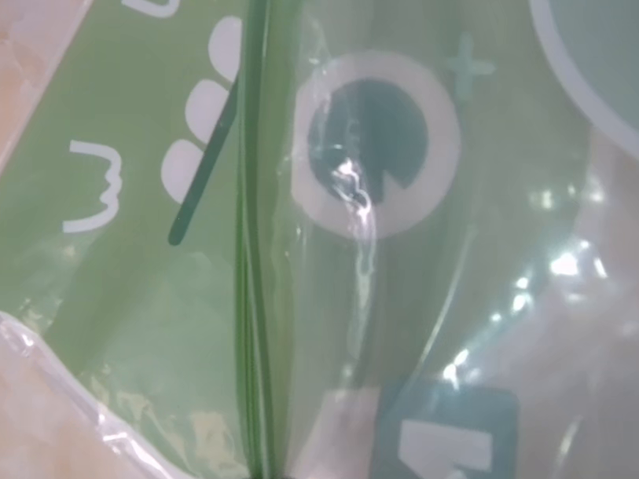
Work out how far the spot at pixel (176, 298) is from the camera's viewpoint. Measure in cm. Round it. 14 cm
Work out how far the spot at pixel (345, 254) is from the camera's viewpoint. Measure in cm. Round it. 13 cm
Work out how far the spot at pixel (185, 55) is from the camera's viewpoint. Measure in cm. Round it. 15 cm
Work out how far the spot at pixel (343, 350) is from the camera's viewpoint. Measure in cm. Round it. 13 cm
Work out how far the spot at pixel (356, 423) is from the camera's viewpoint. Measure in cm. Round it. 13 cm
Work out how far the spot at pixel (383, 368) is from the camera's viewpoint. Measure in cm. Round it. 13 cm
